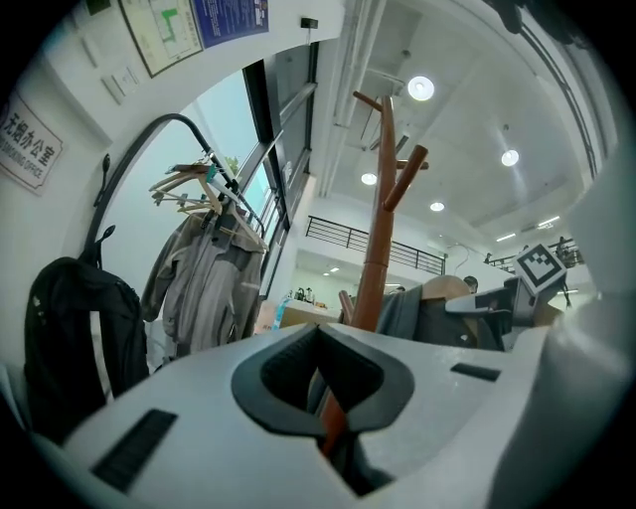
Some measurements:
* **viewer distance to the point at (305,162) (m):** 3.56
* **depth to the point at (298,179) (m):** 3.52
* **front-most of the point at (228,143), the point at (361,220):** point at (228,143)
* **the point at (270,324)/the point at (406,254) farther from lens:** point at (406,254)
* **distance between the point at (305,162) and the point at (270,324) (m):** 3.85
